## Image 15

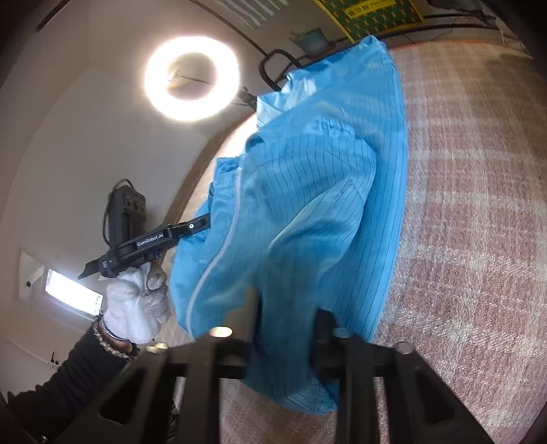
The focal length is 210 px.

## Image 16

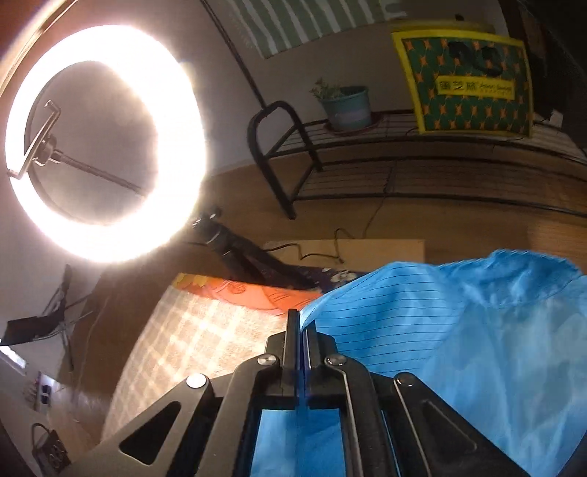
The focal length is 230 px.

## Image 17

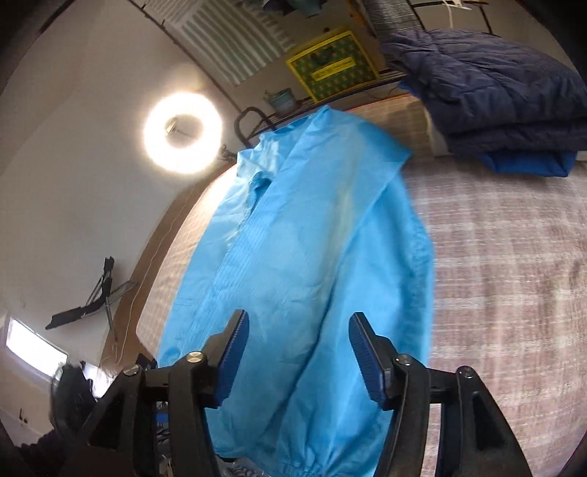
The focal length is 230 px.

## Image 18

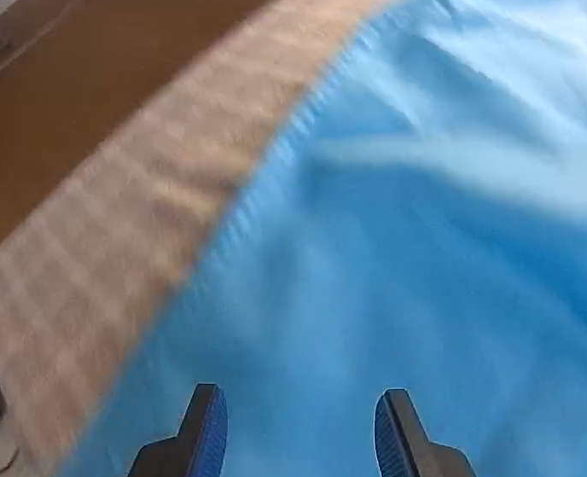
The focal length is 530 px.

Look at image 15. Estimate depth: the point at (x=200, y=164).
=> about 2.142 m
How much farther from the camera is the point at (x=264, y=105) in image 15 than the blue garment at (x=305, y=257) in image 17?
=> 0.088 m
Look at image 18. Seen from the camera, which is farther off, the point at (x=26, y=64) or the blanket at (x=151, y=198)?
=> the point at (x=26, y=64)
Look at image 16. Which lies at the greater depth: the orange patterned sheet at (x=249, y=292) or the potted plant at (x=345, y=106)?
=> the potted plant
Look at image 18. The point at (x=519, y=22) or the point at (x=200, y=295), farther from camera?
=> the point at (x=519, y=22)
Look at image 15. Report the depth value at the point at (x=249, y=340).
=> about 0.076 m
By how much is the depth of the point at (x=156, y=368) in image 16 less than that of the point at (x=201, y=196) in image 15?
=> 0.299 m
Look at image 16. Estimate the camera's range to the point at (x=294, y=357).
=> about 0.078 m
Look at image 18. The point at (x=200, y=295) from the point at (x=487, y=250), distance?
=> about 0.131 m
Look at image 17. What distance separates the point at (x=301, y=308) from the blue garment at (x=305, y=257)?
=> about 0.063 m
